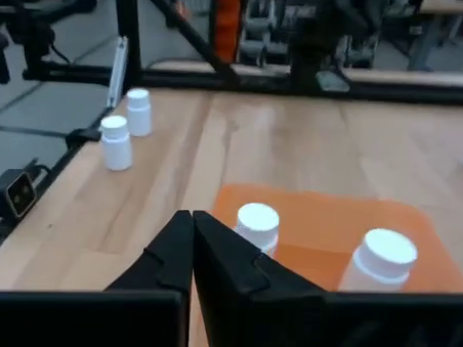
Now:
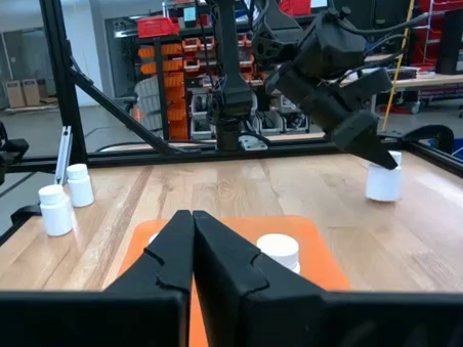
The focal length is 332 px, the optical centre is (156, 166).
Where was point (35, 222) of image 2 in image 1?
[92, 150]
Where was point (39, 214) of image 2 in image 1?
[96, 140]
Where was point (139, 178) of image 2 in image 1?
[199, 108]
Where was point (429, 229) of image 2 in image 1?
out of view
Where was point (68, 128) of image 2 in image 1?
[124, 40]
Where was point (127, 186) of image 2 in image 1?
[186, 117]
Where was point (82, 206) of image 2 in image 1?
[140, 136]
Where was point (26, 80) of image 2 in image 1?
out of view
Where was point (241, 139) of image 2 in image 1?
[318, 75]
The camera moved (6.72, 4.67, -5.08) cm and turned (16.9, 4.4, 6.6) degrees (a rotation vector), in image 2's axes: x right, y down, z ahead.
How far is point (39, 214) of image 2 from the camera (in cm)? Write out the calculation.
In image 1: (96, 140)
Lens distortion: small
With the camera's turn undone = (96, 140) rotated by (-16.9, -4.4, -6.6) degrees = (70, 248)
Parallax in y = 248 - 214 = 34 px
Pixels from centre = 248 - 166 = 82 px
Depth = (focal length · move down - pixels from centre · move ahead) / parallax = (332 · 4.67 - 82 · (-5.08)) / 34 = (1550.44 - (-416.56)) / 34 = 1967 / 34 = 57.9 cm
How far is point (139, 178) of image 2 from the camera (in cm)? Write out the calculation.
In image 1: (199, 108)
Lens distortion: small
With the camera's turn undone = (199, 108) rotated by (-16.9, -4.4, -6.6) degrees = (172, 204)
Parallax in x = 172 - 139 = 33 px
Pixels from centre = 172 - 156 = 16 px
Depth = (focal length · move right - pixels from centre · move ahead) / parallax = (332 · 6.72 - 16 · (-5.08)) / 33 = (2231.04 - (-81.28)) / 33 = 2312.32 / 33 = 70.1 cm
